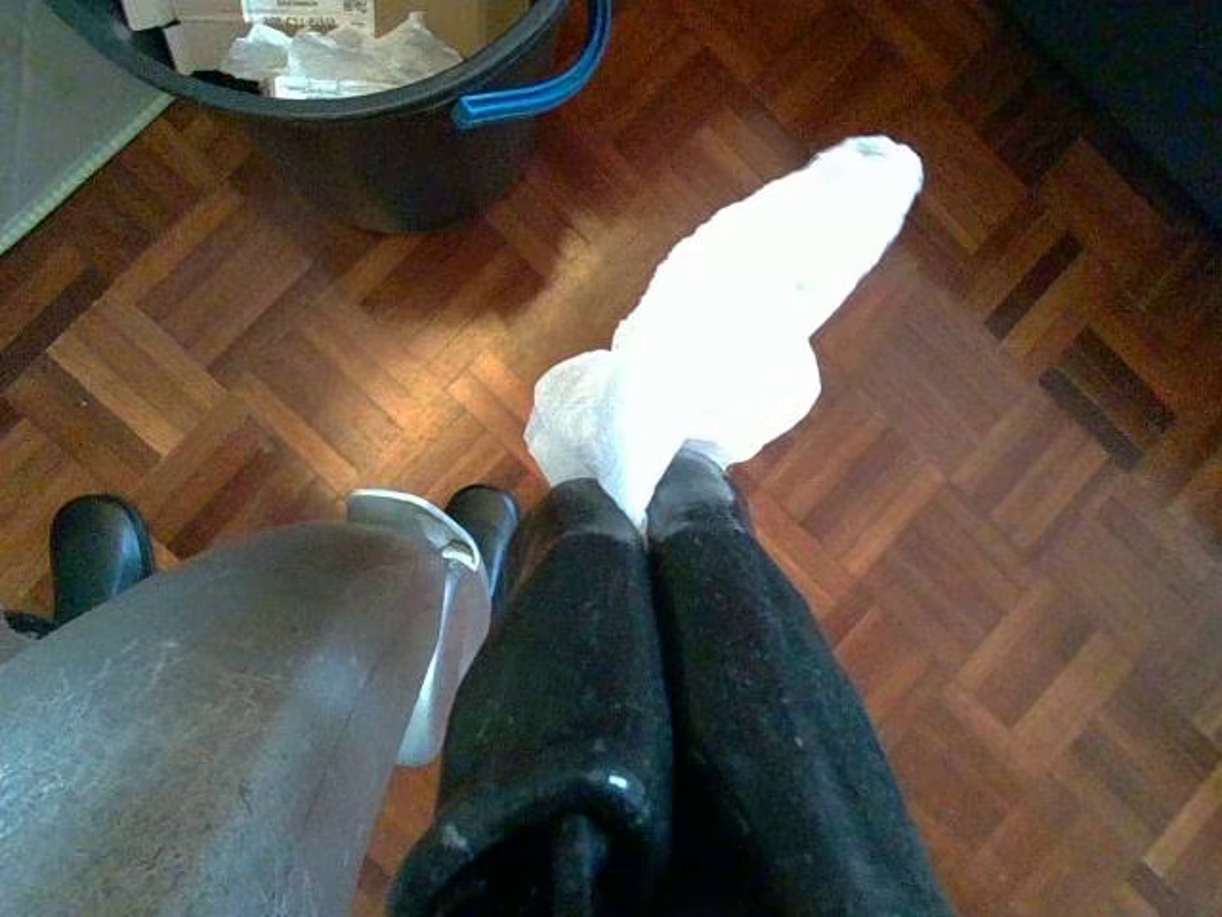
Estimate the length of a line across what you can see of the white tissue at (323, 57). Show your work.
Actual size ≈ 13.7 cm
Edge pixels: (222, 64), (452, 50)
Apparent size = √((452 − 222)² + (64 − 50)²) = 230 px
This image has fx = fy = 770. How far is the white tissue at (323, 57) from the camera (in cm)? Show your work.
Depth = focal length × actual size / apparent size = 770 × 13.7 / 230 = 45.9 cm
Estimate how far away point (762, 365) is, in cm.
9.9
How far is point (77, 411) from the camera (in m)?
0.63
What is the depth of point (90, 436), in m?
0.63
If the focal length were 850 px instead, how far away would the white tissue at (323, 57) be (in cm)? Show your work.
Depth = focal length × actual size / apparent size = 850 × 13.7 / 230 = 50.6 cm
